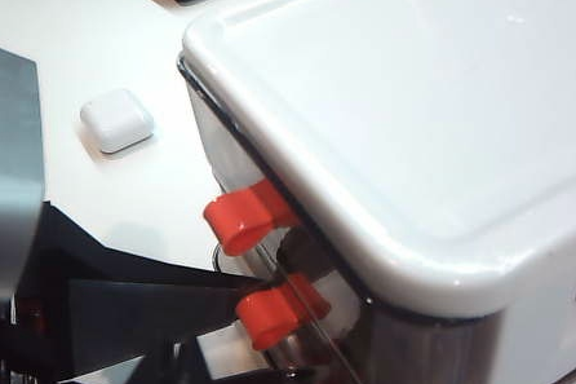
How far ahead of the fingertips is the white pebble-like case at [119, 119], measured along the gripper's pointing direction? (in mm) Answer in a sentence.
The white pebble-like case is 289 millimetres ahead.
how much to nudge the hand left or right for the white pebble-like case
(in mm) Tell me briefly.
77 millimetres left or so.
